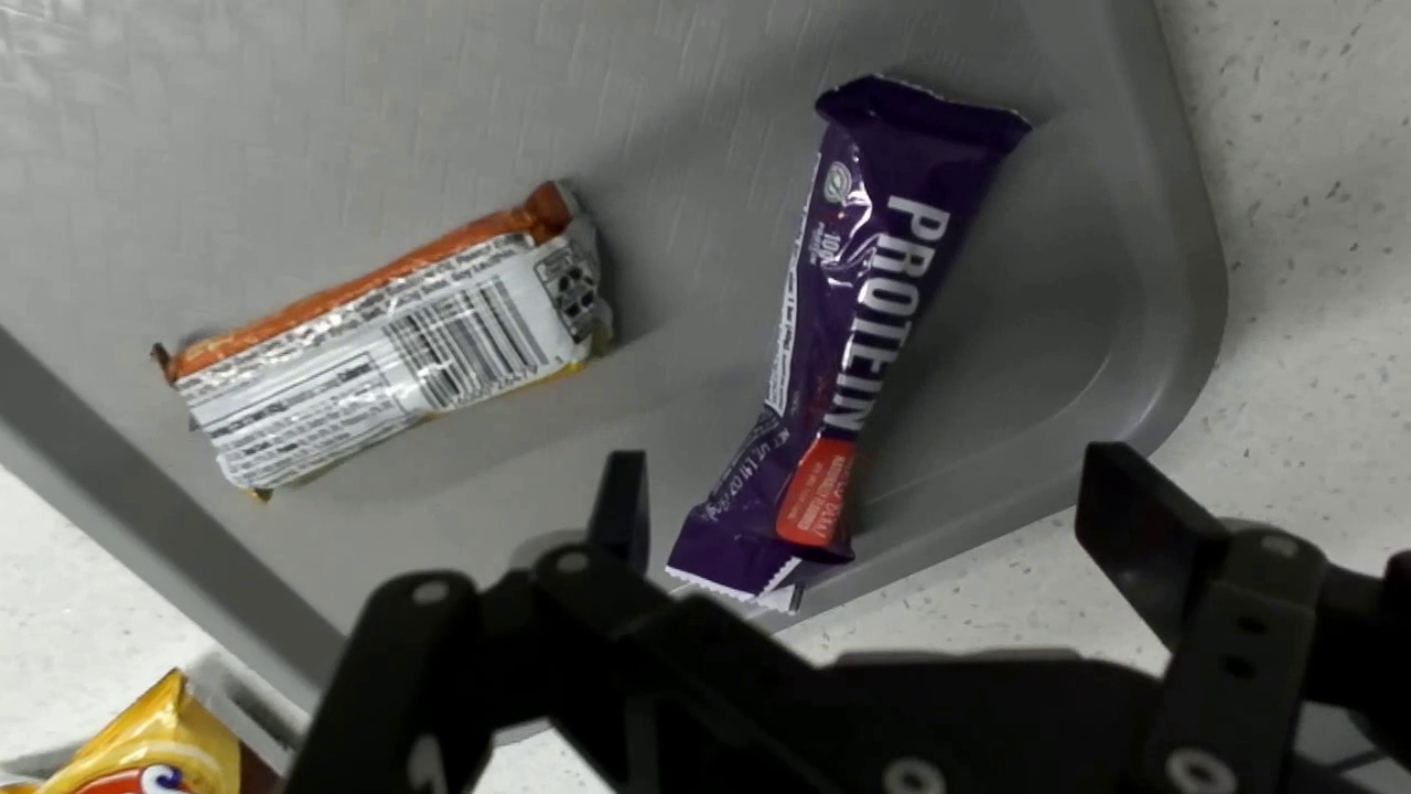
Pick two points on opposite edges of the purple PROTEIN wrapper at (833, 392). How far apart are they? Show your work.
Real size ≈ 13.6 cm
Edge pixels: (769, 592), (931, 93)
Size in pixels = √((931 − 769)² + (592 − 93)²) = 525 px
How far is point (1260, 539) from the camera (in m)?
0.114
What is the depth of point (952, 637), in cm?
28.4
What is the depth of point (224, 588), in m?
0.247
